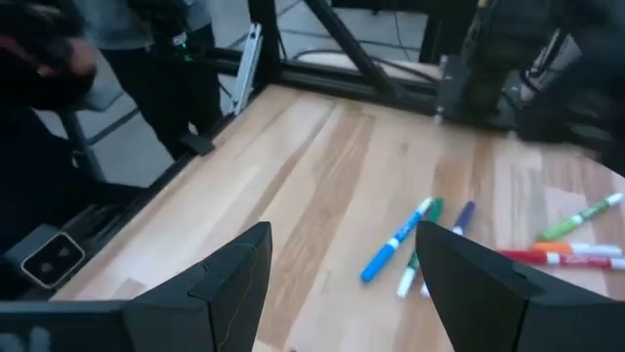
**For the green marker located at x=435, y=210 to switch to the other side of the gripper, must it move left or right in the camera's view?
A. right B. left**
B

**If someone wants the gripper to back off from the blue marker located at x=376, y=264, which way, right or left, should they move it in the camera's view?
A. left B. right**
A

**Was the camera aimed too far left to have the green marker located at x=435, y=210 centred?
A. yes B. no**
A

